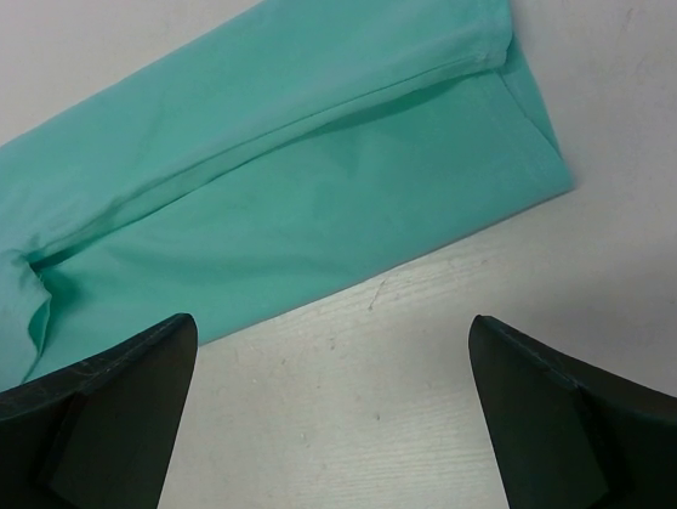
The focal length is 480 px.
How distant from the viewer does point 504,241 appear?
28.3 cm

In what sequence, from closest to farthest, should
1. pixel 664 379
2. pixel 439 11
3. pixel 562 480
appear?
pixel 562 480 < pixel 664 379 < pixel 439 11

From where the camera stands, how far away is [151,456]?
0.113m

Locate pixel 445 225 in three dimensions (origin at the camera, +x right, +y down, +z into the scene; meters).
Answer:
(0.065, -0.018, 0.291)

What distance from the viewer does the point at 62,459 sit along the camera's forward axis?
0.077m

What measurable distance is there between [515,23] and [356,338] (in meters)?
0.215

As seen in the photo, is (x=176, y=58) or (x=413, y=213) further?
(x=176, y=58)

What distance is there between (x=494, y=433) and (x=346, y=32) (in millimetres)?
275

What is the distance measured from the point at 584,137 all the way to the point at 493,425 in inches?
8.20

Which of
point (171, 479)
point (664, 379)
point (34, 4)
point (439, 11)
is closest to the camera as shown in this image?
point (664, 379)

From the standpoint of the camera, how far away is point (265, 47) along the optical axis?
0.334 m

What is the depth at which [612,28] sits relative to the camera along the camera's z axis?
0.887ft

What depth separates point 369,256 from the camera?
0.999 ft

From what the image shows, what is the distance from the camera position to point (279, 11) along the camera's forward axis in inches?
13.12

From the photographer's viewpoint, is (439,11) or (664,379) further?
(439,11)

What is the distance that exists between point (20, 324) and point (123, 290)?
110mm

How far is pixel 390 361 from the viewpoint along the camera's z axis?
301 millimetres

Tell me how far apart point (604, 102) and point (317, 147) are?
171 millimetres

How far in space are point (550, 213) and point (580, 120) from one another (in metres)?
0.055

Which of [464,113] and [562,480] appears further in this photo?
[464,113]

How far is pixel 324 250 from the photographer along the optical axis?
0.312m

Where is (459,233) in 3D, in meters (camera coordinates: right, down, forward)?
(0.073, -0.012, 0.289)

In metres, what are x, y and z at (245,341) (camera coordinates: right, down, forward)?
(-0.065, 0.061, 0.331)
